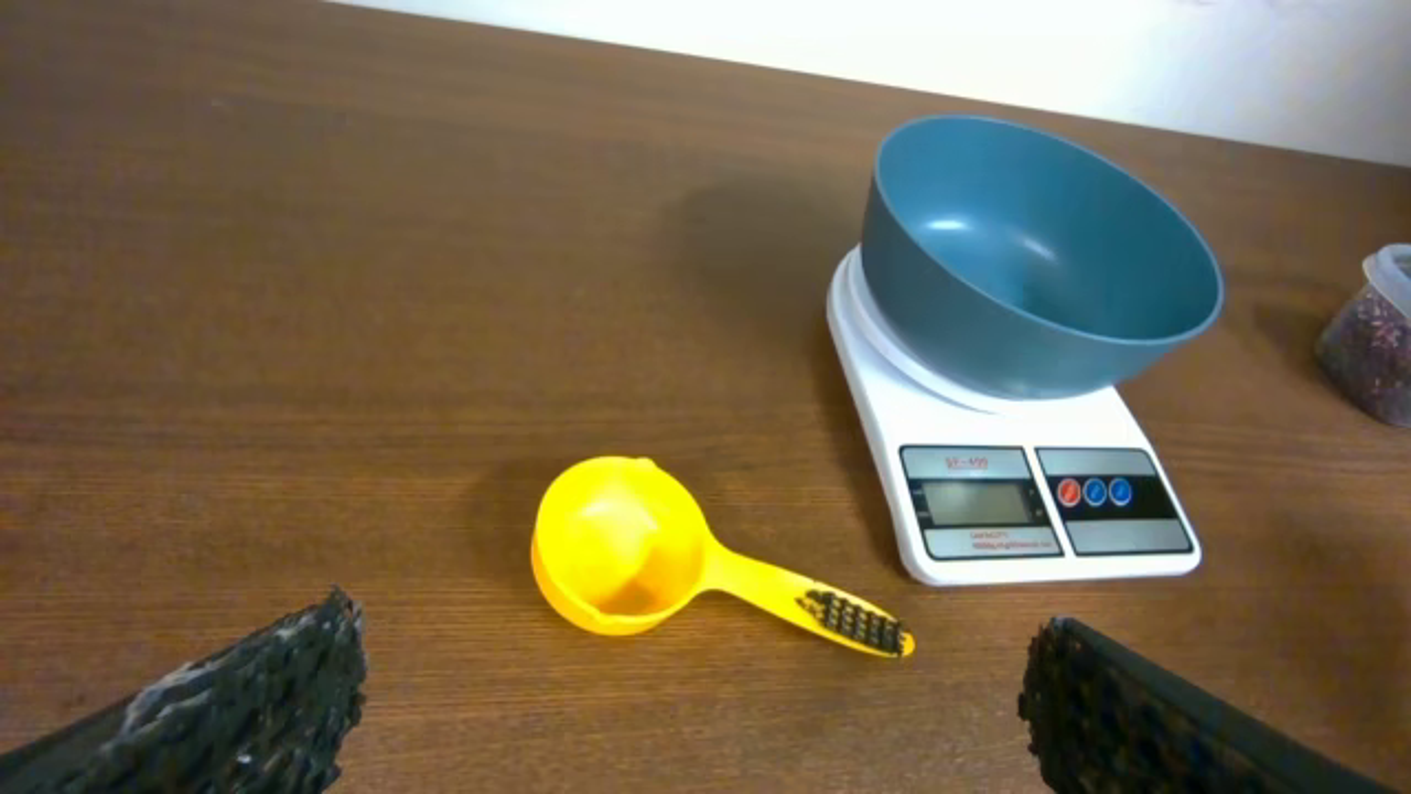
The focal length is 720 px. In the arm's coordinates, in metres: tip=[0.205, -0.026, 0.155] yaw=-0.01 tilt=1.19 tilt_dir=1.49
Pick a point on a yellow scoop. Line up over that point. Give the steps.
Yellow scoop: pixel (629, 554)
Where the gripper would land: below the picture
Error right in the picture ≈ 0.001 m
Error up in the picture ≈ 0.104 m
Picture right, in the arm's axes = (cos(yaw), sin(yaw)) = (cos(-0.01), sin(-0.01)) = (1.000, -0.010)
Picture up, in the arm's axes = (-sin(yaw), cos(yaw)) = (0.010, 1.000)
Move = error right × picture right + error up × picture up = 0.001 × (1.000, -0.010) + 0.104 × (0.010, 1.000) = (0.002, 0.104) m
Goal = tip + move = (0.205, -0.026) + (0.002, 0.104) = (0.207, 0.078) m
Length of the move = √(0.002² + 0.104²) = 0.104 m
Lined up before moving (within 0.02 m)? 0.104 ≥ 0.02, so no
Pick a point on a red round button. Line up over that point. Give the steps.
Red round button: pixel (1070, 492)
Where the gripper would land: below the picture
Error right in the picture ≈ 0.204 m
Error up in the picture ≈ 0.154 m
Picture right, in the arm's axes = (cos(yaw), sin(yaw)) = (cos(-0.01), sin(-0.01)) = (1.000, -0.010)
Picture up, in the arm's axes = (-sin(yaw), cos(yaw)) = (0.010, 1.000)
Move = error right × picture right + error up × picture up = 0.204 × (1.000, -0.010) + 0.154 × (0.010, 1.000) = (0.206, 0.152) m
Goal = tip + move = (0.205, -0.026) + (0.206, 0.152) = (0.411, 0.126) m
Length of the move = √(0.206² + 0.152²) = 0.256 m
Lined up before moving (within 0.02 m)? 0.256 ≥ 0.02, so no
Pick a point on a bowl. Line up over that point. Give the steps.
Bowl: pixel (1041, 272)
Where the gripper would land: below the picture
Error right in the picture ≈ 0.216 m
Error up in the picture ≈ 0.287 m
Picture right, in the arm's axes = (cos(yaw), sin(yaw)) = (cos(-0.01), sin(-0.01)) = (1.000, -0.010)
Picture up, in the arm's axes = (-sin(yaw), cos(yaw)) = (0.010, 1.000)
Move = error right × picture right + error up × picture up = 0.216 × (1.000, -0.010) + 0.287 × (0.010, 1.000) = (0.219, 0.285) m
Goal = tip + move = (0.205, -0.026) + (0.219, 0.285) = (0.424, 0.259) m
Length of the move = √(0.219² + 0.285²) = 0.359 m
Lined up before moving (within 0.02 m)? 0.359 ≥ 0.02, so no
